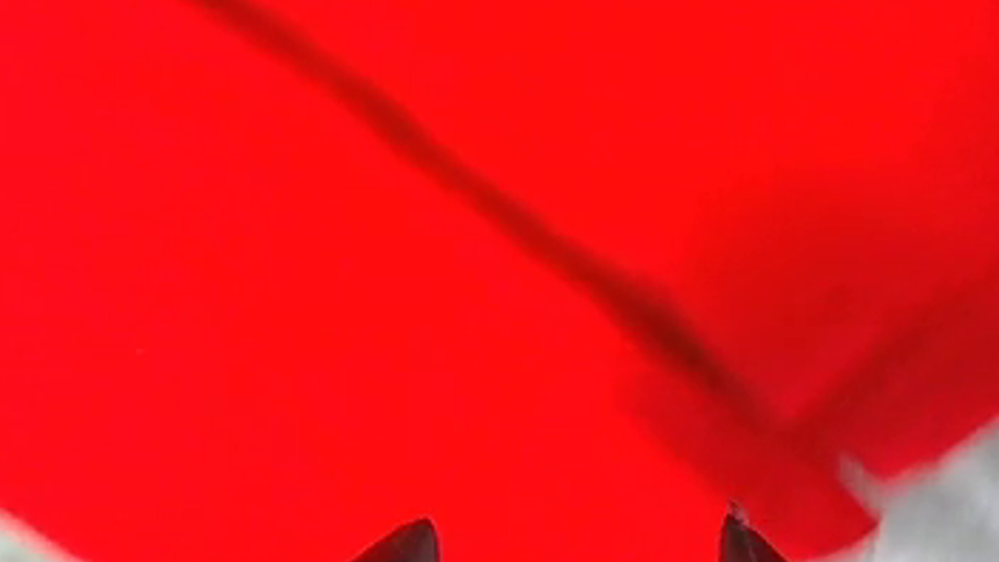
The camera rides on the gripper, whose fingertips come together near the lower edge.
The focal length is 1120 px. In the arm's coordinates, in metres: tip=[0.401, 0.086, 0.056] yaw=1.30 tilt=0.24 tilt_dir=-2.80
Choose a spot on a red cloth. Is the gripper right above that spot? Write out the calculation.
Red cloth: at (259, 149)
Going straight down, the gripper lands at: (616, 370)
Gap right in the image ≈ -0.053 m
Gap up in the image ≈ 0.035 m
Image right, in the arm's axes = (cos(yaw), sin(yaw)) = (cos(1.30), sin(1.30)) = (0.267, 0.964)
Image up, in the arm's axes = (-sin(yaw), cos(yaw)) = (-0.964, 0.267)
Move = gap right × image right + gap up × image up = -0.053 × (0.267, 0.964) + 0.035 × (-0.964, 0.267) = (-0.048, -0.042) m
Goal = tip + move = (0.401, 0.086) + (-0.048, -0.042) = (0.353, 0.044) m
Length of the move = √((-0.048)² + (-0.042)²) = 0.064 m
Lined up (within 0.02 m)? 0.064 ≥ 0.02, so no
